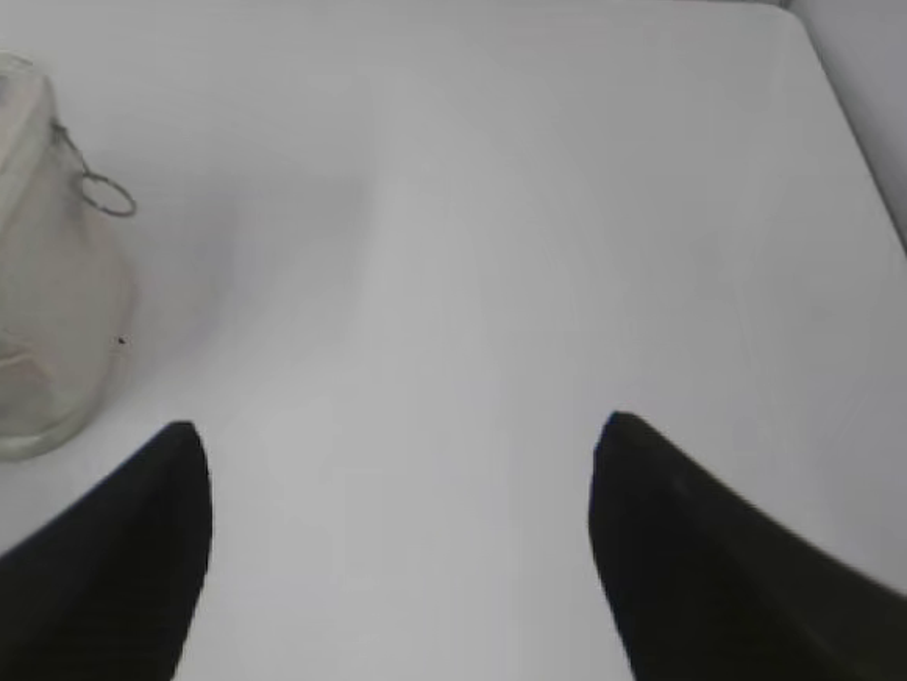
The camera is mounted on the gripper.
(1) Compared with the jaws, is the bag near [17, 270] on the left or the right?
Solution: Easy: left.
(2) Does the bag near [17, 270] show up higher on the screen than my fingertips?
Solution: Yes.
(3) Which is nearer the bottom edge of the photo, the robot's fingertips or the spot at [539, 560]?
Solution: The spot at [539, 560] is closer to the bottom edge than the robot's fingertips.
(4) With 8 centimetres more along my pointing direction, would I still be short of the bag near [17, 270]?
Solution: Yes.
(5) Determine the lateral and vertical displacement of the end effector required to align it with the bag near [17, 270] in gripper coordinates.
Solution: You'd move 14.7 centimetres to the left and 3.4 centimetres down.
